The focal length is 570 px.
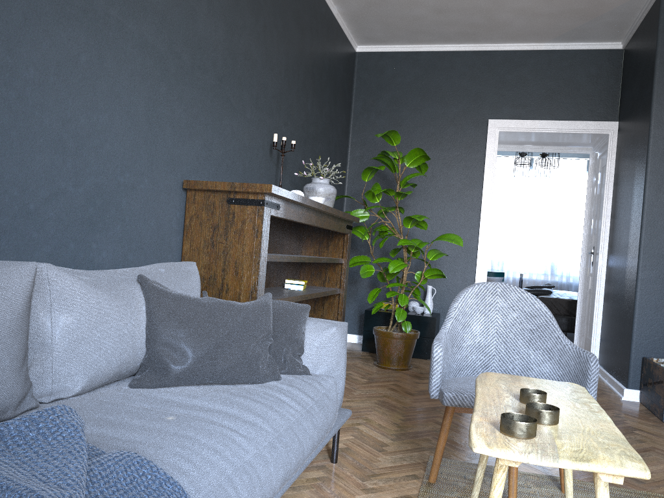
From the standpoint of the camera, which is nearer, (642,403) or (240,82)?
(240,82)

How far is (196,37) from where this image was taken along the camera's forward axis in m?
2.78

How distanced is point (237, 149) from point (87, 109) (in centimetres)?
130

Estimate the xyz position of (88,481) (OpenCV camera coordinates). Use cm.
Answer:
(-43, 40, 102)

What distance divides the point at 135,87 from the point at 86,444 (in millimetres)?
1608

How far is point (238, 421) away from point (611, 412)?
120 inches

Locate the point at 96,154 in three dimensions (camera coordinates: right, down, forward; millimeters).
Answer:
(-879, -386, 2145)

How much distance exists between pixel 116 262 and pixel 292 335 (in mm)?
783

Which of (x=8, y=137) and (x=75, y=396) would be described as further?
(x=8, y=137)

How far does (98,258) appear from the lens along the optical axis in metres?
2.20

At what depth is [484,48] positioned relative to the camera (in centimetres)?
553

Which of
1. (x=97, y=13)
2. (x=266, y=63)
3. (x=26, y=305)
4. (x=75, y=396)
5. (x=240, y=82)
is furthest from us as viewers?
(x=266, y=63)

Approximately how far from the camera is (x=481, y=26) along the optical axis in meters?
5.11

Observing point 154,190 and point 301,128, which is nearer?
point 154,190

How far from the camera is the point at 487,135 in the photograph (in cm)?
552

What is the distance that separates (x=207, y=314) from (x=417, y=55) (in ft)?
15.1

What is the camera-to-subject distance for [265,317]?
2013 millimetres

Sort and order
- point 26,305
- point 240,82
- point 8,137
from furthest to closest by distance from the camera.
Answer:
1. point 240,82
2. point 8,137
3. point 26,305

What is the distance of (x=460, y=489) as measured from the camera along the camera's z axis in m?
2.24

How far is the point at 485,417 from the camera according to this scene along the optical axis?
1.26 meters

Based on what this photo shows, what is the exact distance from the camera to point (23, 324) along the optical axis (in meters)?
1.39

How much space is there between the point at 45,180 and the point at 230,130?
1.44 meters

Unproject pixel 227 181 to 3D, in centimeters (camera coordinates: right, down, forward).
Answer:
(-59, -43, 324)
